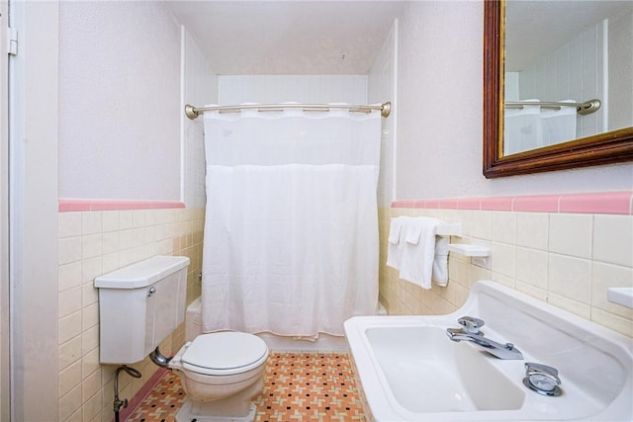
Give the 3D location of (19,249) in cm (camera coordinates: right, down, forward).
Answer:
(-93, 12, 90)

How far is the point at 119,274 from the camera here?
1257 mm

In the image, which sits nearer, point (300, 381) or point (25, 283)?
point (25, 283)

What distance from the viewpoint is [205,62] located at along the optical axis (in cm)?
230

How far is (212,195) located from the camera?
1962 mm

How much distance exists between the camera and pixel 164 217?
5.63 ft

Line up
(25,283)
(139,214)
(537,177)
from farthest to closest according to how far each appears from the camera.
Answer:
(139,214), (25,283), (537,177)

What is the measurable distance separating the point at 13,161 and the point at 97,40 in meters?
0.65

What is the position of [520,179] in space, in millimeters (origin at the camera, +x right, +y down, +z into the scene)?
(573, -89, 808)

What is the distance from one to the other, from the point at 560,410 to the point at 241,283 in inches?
68.3

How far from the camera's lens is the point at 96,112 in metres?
1.21

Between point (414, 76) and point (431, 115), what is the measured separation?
13.8 inches

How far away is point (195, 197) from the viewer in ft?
7.11

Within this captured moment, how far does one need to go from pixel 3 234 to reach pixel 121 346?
61 centimetres

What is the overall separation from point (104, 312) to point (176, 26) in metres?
1.77

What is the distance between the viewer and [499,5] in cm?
88

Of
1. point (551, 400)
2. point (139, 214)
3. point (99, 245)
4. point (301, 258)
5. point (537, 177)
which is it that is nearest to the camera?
point (551, 400)

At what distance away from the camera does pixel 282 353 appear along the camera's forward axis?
2027mm

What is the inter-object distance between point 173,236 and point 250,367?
3.19ft

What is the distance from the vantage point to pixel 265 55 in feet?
7.33

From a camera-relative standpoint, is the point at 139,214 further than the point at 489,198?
Yes

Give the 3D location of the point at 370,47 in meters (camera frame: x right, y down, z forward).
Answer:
(0.40, -1.22, 2.14)

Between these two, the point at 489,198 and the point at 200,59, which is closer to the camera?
the point at 489,198
